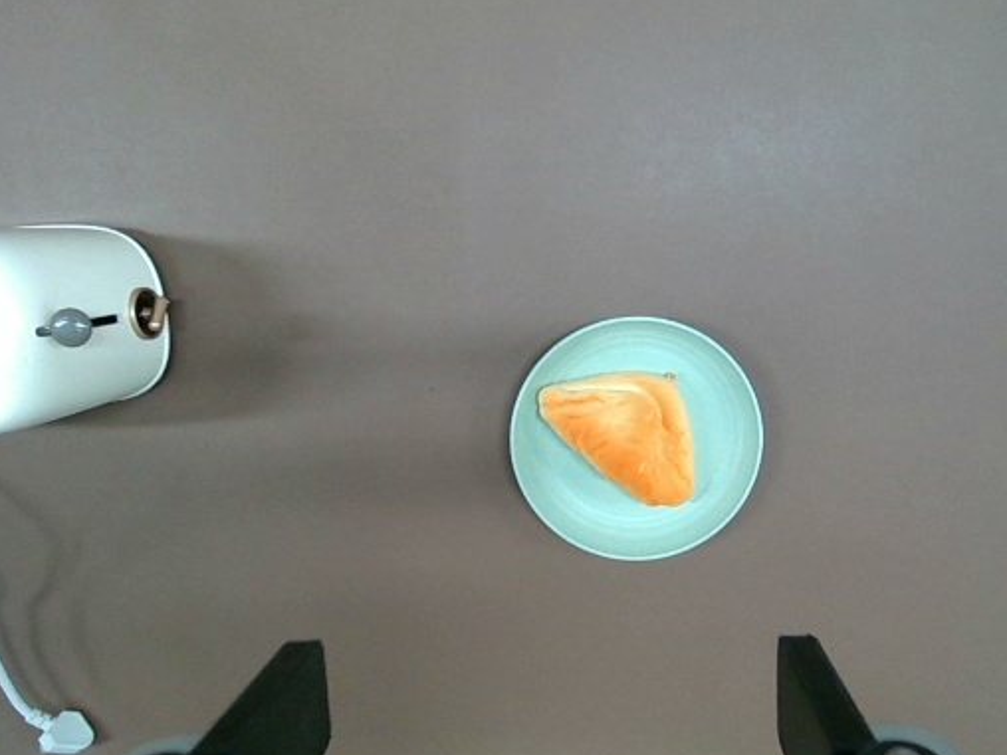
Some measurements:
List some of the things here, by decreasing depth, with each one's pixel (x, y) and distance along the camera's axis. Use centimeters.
light green plate: [575, 502], 62.2 cm
golden bread slice: [633, 427], 57.7 cm

